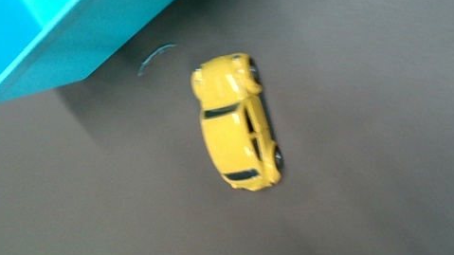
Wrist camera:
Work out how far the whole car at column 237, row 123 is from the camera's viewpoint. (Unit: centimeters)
approximately 26.0 centimeters
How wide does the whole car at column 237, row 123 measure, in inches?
approximately 1.9 inches
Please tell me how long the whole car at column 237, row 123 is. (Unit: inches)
approximately 4.1 inches
